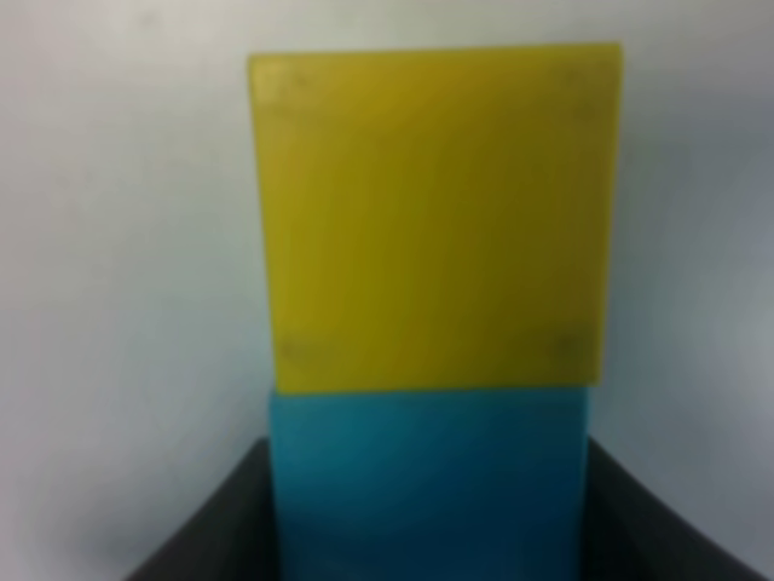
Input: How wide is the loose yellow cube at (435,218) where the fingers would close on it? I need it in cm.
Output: A gripper closing on the loose yellow cube at (435,218) needs an opening of about 4.3 cm.
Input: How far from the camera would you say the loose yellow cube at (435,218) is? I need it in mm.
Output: The camera sees the loose yellow cube at (435,218) at a depth of 91 mm.
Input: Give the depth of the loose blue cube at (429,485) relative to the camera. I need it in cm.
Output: Along the camera's viewing axis, the loose blue cube at (429,485) is 10.2 cm out.
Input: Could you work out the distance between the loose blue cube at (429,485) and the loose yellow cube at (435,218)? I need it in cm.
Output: The 3D distance between the loose blue cube at (429,485) and the loose yellow cube at (435,218) comes to 3.7 cm.
